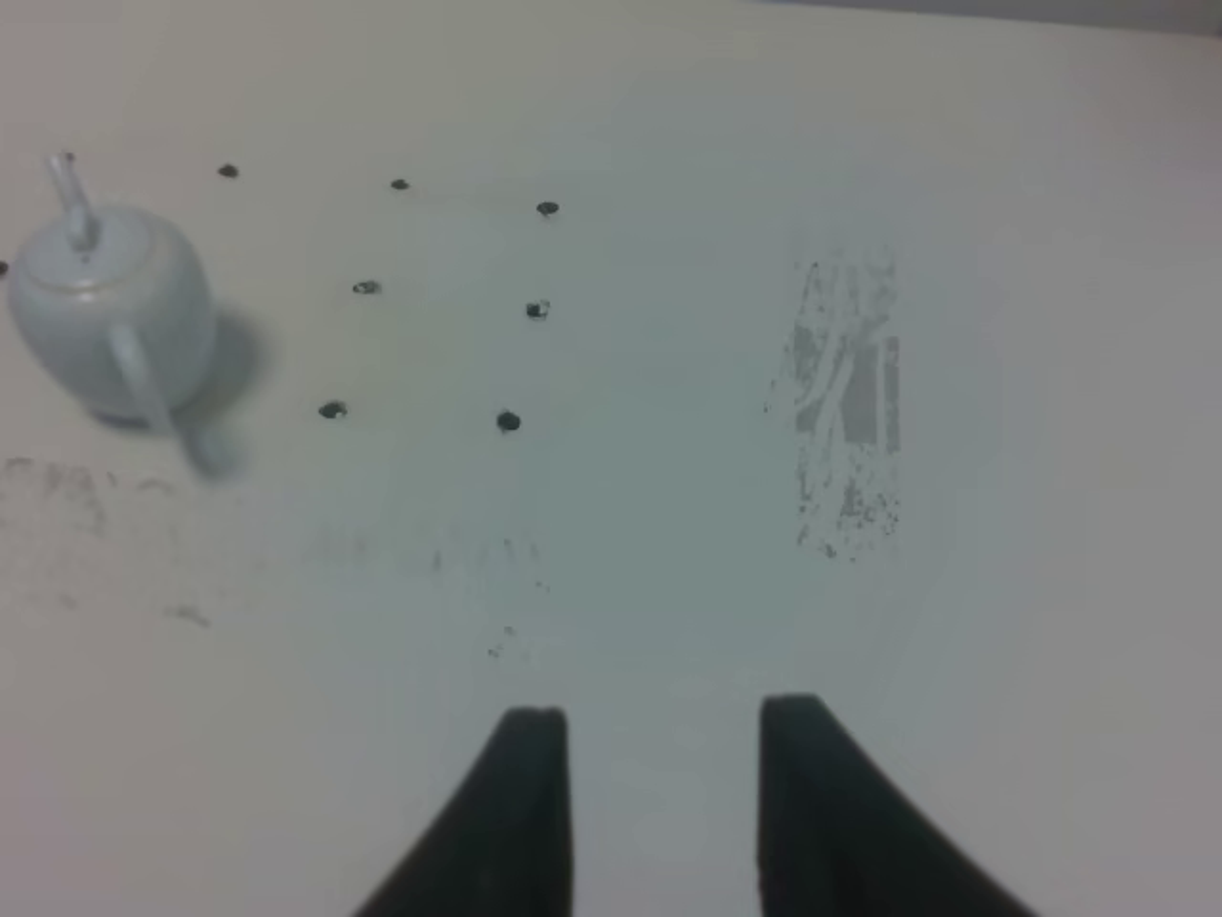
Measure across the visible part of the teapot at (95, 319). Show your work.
Actual size ≈ 7.2 cm
Edges: (57, 381), (160, 217)
Apparent size = √((160 - 57)² + (381 - 217)²) = 194 px
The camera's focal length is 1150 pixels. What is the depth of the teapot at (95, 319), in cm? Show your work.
Depth = focal length · actual size / apparent size = 1150 · 7.2 / 194 = 42.7 cm
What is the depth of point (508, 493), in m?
0.45
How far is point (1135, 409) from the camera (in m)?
0.47
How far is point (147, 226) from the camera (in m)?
0.43
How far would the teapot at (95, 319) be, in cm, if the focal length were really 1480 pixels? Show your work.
Depth = focal length · actual size / apparent size = 1480 · 7.2 / 194 = 54.9 cm
